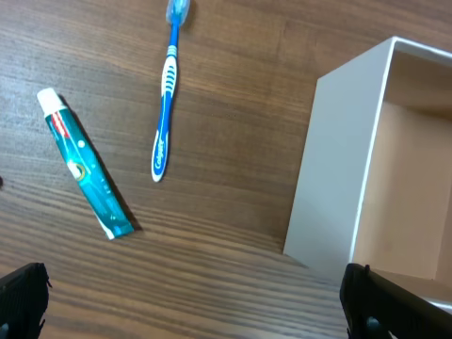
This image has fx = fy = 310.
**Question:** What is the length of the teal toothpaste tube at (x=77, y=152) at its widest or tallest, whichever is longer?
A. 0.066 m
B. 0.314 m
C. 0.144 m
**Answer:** C.

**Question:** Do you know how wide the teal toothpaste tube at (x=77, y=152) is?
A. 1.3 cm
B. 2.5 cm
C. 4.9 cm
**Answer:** B.

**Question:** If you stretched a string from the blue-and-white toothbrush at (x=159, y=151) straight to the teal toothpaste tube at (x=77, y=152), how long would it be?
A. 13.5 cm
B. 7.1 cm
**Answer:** B.

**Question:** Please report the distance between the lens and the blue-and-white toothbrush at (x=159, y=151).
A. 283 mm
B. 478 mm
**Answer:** A.

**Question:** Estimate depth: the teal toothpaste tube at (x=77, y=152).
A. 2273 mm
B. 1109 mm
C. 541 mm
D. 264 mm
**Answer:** D.

